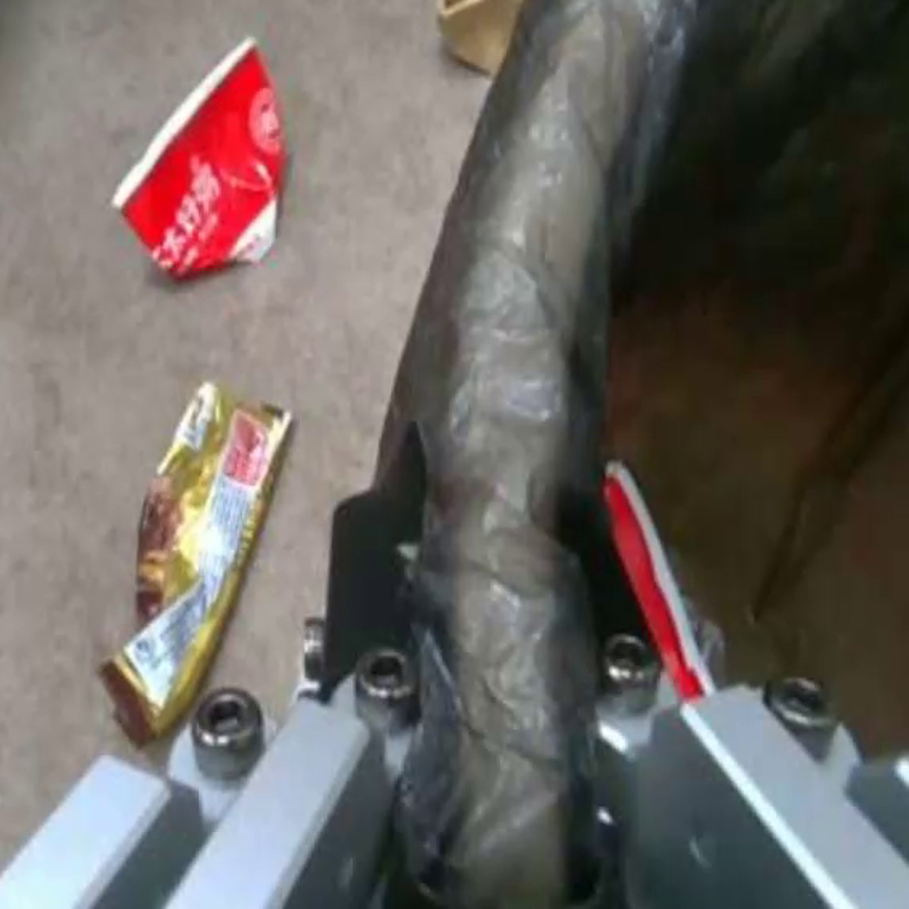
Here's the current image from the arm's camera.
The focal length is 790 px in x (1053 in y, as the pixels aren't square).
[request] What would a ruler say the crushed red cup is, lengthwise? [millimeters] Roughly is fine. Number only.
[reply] 146
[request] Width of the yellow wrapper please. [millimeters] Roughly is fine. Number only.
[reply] 62
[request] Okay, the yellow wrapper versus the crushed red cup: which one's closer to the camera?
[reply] yellow wrapper
